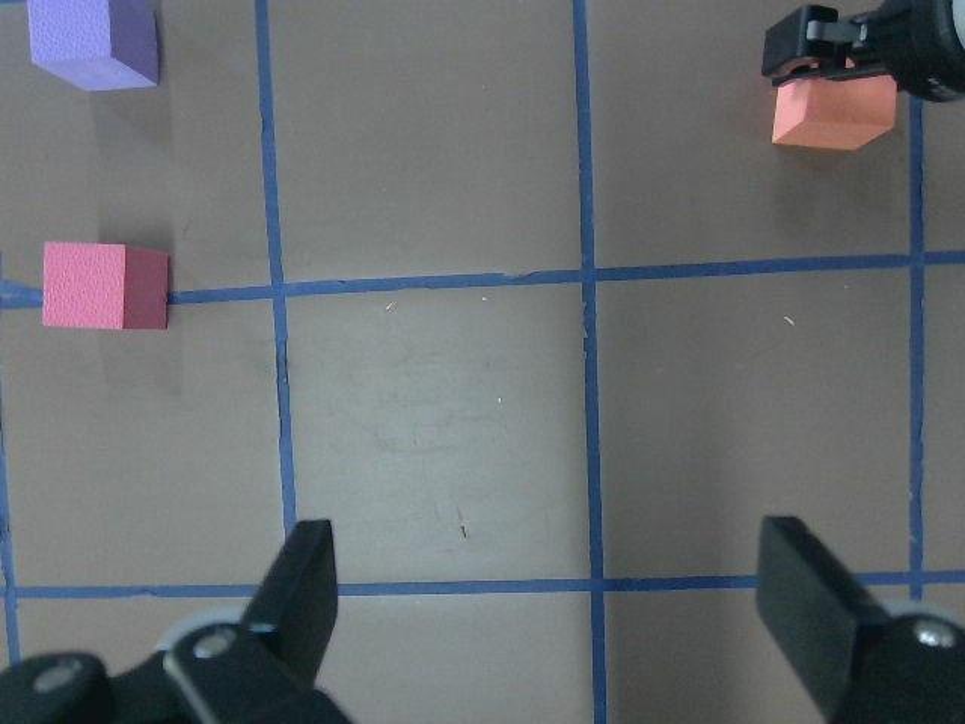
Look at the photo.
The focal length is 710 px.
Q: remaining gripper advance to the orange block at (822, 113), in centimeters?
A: 33.2 cm
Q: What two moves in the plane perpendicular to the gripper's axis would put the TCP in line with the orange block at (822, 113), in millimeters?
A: 192 mm right, then 133 mm up
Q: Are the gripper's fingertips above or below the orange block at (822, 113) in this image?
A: below
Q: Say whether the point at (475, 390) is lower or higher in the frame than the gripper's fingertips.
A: higher
